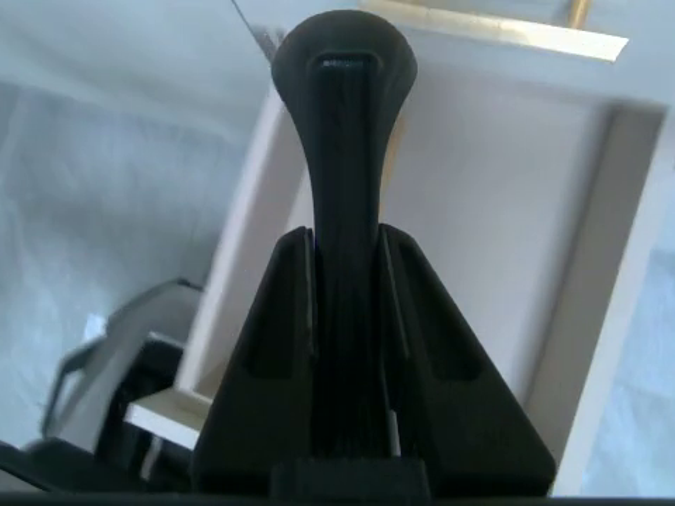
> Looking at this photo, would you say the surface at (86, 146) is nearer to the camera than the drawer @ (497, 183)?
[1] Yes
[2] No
2
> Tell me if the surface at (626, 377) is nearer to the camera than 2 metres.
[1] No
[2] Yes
2
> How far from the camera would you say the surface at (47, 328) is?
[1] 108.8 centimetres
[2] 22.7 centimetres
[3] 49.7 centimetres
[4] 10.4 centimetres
1
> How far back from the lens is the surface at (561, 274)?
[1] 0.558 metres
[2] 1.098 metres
1
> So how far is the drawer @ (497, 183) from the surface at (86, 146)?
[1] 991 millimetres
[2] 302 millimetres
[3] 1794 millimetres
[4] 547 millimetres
1
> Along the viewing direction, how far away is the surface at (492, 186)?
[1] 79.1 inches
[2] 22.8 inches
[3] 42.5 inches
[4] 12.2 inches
2
